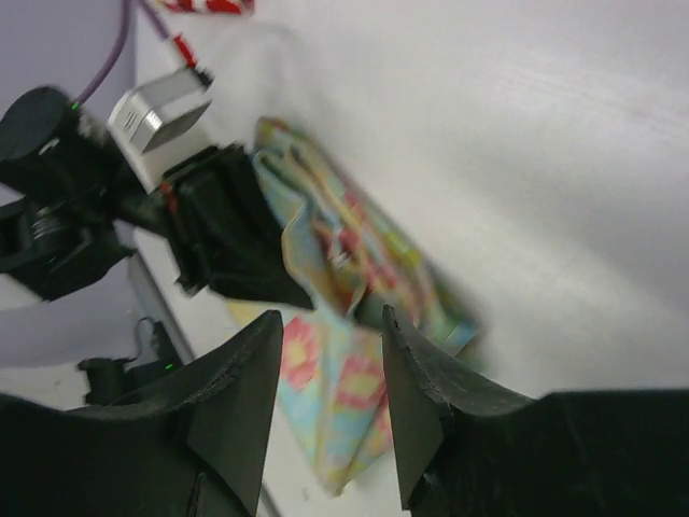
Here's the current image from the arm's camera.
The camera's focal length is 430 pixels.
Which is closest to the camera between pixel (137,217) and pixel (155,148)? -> Pixel (155,148)
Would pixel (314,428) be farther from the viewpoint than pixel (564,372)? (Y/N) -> Y
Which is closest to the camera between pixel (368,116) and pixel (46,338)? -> Pixel (368,116)
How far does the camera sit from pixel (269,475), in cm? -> 46.5 cm
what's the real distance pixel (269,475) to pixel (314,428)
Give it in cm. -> 18.1 cm
